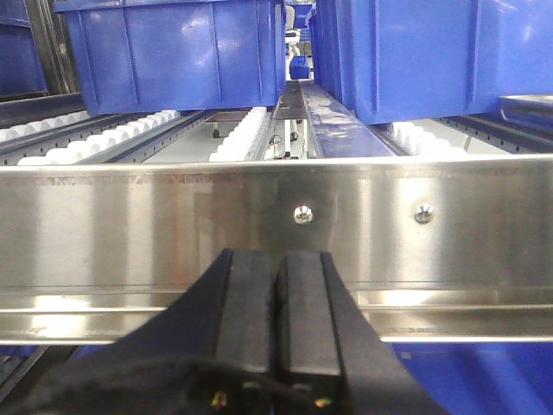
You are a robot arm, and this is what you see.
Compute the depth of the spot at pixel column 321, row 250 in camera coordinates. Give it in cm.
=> 21.1
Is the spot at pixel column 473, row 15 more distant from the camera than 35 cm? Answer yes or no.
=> Yes
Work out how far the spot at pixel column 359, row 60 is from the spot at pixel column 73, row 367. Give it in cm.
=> 44.9
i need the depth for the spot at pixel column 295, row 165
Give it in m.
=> 0.201
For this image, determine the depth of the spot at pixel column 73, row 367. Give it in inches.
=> 2.5
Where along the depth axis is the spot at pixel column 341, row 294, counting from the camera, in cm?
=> 9.4
